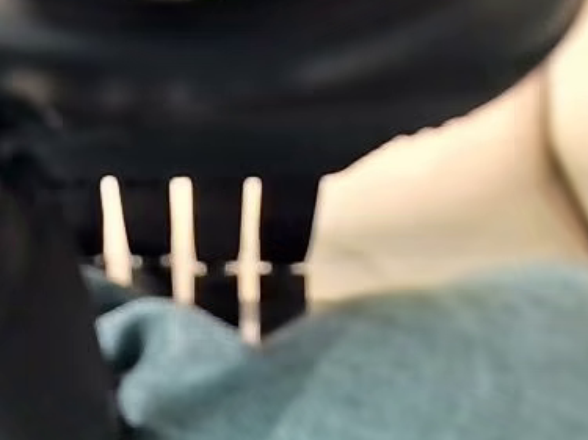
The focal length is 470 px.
Out of the spot at (85, 420) and the spot at (482, 370), closest to the camera is the spot at (85, 420).
The real-world distance between the spot at (395, 137) and the spot at (563, 295) is approximately 0.061 m.
distance from the spot at (85, 420) to the spot at (286, 315) is roughly 0.055 m
The camera is separated from the spot at (395, 137) by 0.072 m.
Relative to the camera, the spot at (290, 436) sits at a depth of 0.088 m.
Seen from the camera, of the spot at (431, 63) and the spot at (286, 315) the further one is the spot at (286, 315).
The range from the camera to the spot at (563, 295) is 0.108 m.
The distance from the spot at (431, 63) to the spot at (290, 436) is 0.067 m.
